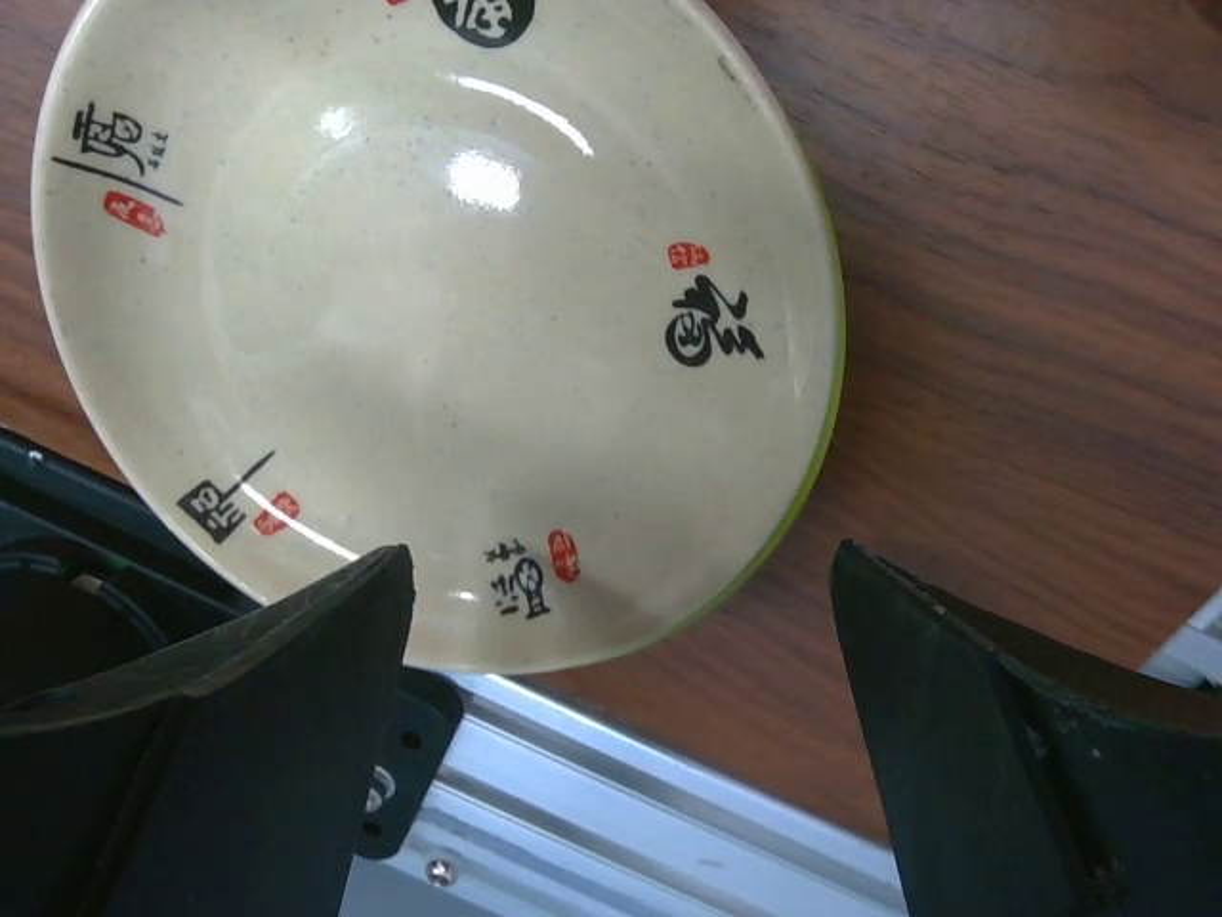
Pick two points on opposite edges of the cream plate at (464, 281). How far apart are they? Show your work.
Physical size ≈ 15.0 cm
Edge pixels: (56, 336), (841, 336)
Size in pixels = 841 − 56 = 785 px
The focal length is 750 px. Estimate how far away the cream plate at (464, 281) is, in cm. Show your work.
Distance from the camera = focal length × physical size ÷ size in pixels = 750 × 15.0 ÷ 785 = 14.3 cm
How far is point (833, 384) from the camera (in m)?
0.13
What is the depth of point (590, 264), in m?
0.14
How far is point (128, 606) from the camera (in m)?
0.19
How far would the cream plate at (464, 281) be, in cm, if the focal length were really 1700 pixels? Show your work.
Distance from the camera = focal length × physical size ÷ size in pixels = 1700 × 15.0 ÷ 785 = 32.5 cm
